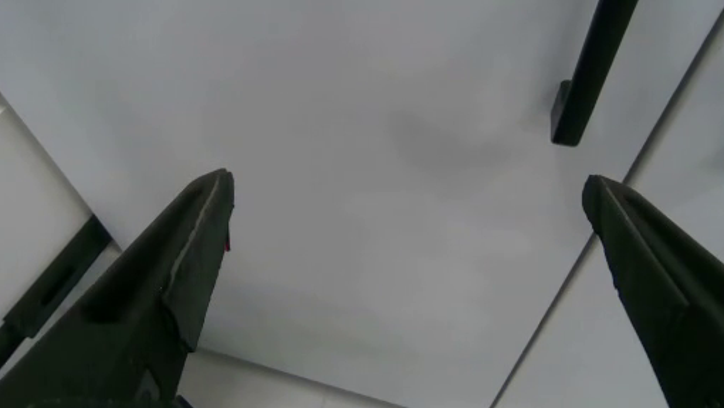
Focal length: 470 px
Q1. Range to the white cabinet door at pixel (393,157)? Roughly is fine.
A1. 0.26 m

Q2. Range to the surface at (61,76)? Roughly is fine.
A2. 0.30 m

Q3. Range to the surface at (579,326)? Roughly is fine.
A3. 0.34 m

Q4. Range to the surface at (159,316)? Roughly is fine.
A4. 0.08 m

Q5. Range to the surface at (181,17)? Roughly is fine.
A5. 0.23 m

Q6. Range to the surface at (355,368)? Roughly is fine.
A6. 0.55 m

